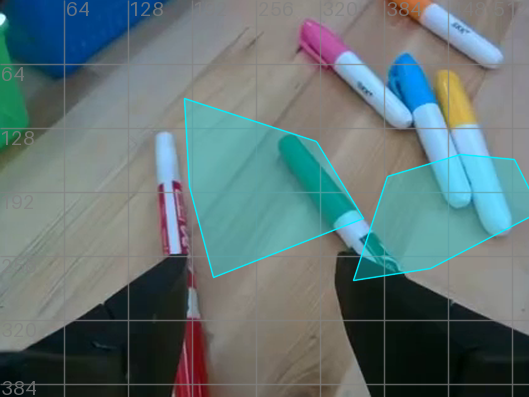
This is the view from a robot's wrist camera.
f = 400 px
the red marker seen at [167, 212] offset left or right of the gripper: left: 35 mm
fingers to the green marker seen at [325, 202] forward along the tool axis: 53 mm
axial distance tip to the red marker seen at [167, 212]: 53 mm
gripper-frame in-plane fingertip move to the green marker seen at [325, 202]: right: 28 mm / up: 1 mm
